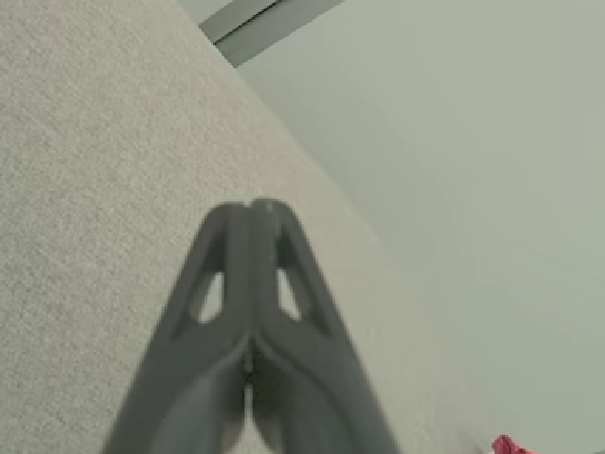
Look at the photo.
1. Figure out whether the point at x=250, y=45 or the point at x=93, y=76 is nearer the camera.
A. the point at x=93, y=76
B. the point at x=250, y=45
A. the point at x=93, y=76
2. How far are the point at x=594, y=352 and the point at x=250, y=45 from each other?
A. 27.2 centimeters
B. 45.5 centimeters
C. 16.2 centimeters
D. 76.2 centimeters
D. 76.2 centimeters
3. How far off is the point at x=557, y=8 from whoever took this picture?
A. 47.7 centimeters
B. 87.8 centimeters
B. 87.8 centimeters
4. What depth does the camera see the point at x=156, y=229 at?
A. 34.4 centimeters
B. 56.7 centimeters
A. 34.4 centimeters
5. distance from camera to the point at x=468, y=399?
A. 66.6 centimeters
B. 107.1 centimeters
A. 66.6 centimeters
